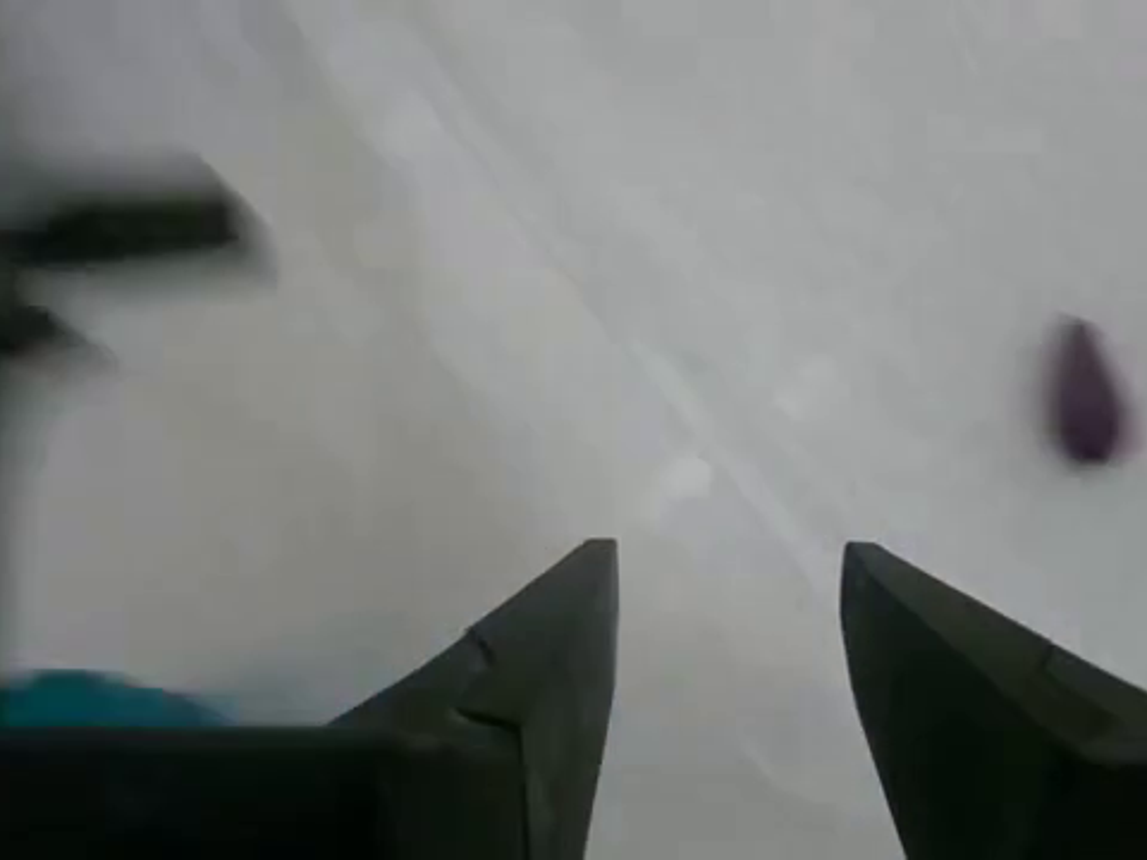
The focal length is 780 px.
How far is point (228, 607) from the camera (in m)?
0.299
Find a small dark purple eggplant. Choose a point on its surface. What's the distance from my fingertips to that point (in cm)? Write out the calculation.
Where the fingertips would meet: at (737, 566), depth ≈ 10.9 cm
Small dark purple eggplant: at (1086, 402), depth ≈ 31.5 cm
Ahead = object depth - fingertip depth = 31.5 - 10.9 = 20.6 cm
Right of the fingertips ≈ 16.3 cm
Down from the fingertips ≈ -3.2 cm
Distance = √(ahead² + right² + down²) = √(20.6² + 16.3² + (-3.2)²) = 26.5 cm
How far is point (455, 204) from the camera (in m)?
0.350
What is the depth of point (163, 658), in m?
0.294
